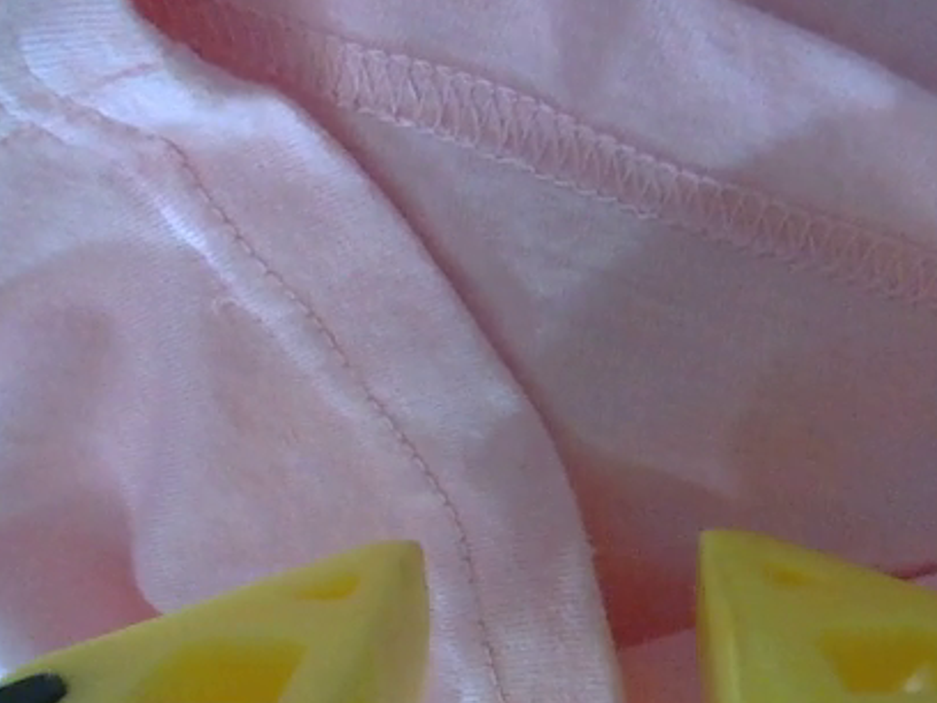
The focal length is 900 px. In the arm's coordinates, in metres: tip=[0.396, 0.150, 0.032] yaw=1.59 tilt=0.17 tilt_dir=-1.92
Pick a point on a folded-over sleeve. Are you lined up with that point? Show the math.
Folded-over sleeve: pixel (274, 329)
Spot straight below the gripper: (580, 485)
Gap right in the picture: about -0.037 m
Gap up in the picture: about 0.018 m
Picture right, in the arm's axes = (cos(yaw), sin(yaw)) = (cos(1.59), sin(1.59)) = (-0.019, 1.000)
Picture up, in the arm's axes = (-sin(yaw), cos(yaw)) = (-1.000, -0.019)
Move = gap right * picture right + gap up * picture up = -0.037 * (-0.019, 1.000) + 0.018 * (-1.000, -0.019) = (-0.017, -0.037) m
New position = tip + move = (0.396, 0.150) + (-0.017, -0.037) = (0.379, 0.113) m
Distance to move = sqrt((-0.017)^2 + (-0.037)^2) = 0.041 m
Lined up (within 0.02 m)? 0.041 >= 0.02, so no
